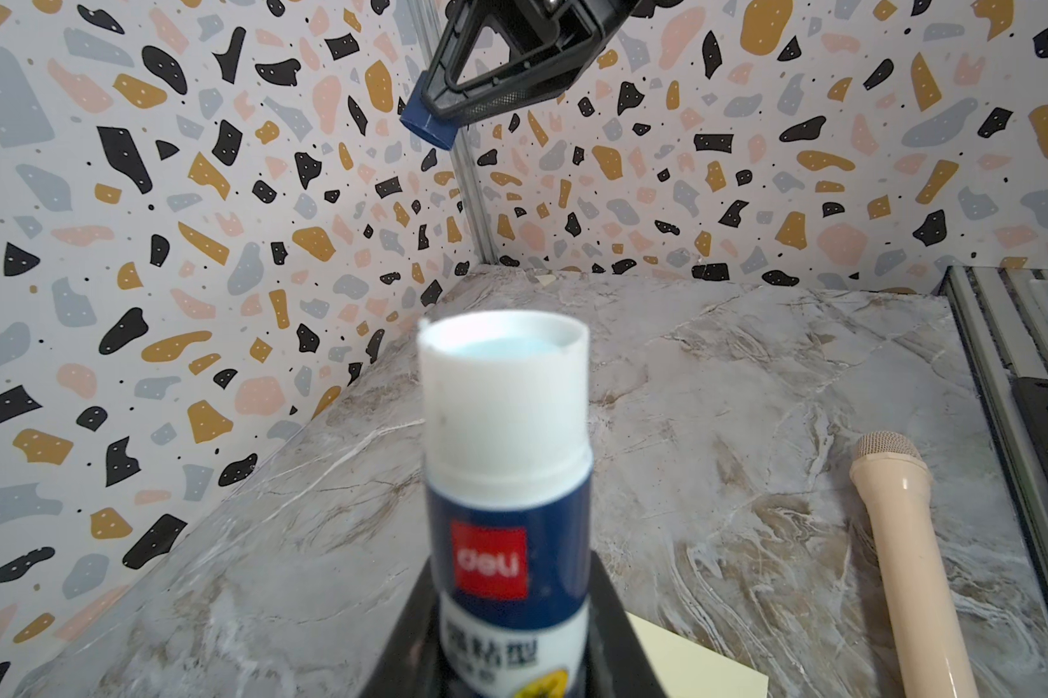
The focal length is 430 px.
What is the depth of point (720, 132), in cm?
60.5
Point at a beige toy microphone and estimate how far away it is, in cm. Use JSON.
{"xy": [890, 473], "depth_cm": 32.3}
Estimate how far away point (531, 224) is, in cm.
83.7
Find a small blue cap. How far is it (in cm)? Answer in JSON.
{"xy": [436, 130], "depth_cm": 21.4}
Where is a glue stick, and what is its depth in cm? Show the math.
Location: (509, 543)
Edge pixels: (427, 507), (589, 502)
Size in pixels = sqrt((589 - 427)^2 + (507 - 502)^2) = 162 px
True size: about 2.2 cm
Depth = focal length * true size / size in pixels = 430 * 2.2 / 162 = 5.8 cm
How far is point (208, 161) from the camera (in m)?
0.478
